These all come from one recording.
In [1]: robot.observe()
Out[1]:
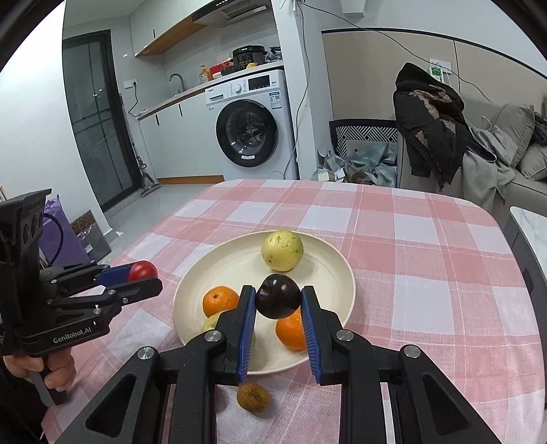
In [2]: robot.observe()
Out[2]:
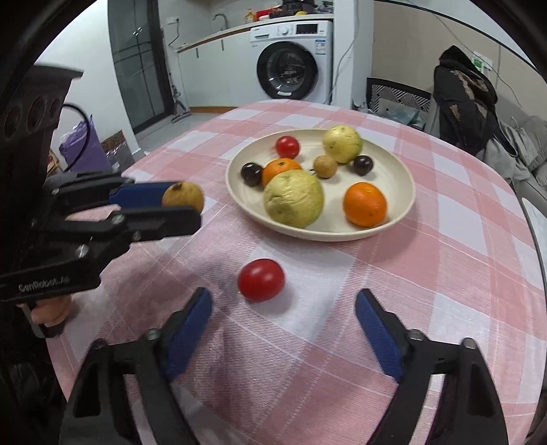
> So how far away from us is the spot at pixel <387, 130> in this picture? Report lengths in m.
0.3 metres
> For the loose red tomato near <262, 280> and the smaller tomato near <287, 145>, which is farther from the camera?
the smaller tomato
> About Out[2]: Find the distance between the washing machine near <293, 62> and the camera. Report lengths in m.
1.2 metres
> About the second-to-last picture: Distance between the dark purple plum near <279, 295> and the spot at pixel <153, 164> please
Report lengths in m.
2.6 metres
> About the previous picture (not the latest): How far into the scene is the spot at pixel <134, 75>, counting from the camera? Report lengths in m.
1.7 metres
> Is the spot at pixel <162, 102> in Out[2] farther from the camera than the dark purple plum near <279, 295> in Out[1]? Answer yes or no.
yes
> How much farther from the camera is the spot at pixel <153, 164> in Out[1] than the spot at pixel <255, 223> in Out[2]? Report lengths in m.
2.0 metres
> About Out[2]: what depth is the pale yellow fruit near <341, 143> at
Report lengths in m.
0.2 metres
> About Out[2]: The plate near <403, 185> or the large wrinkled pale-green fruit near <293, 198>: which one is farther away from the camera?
the plate
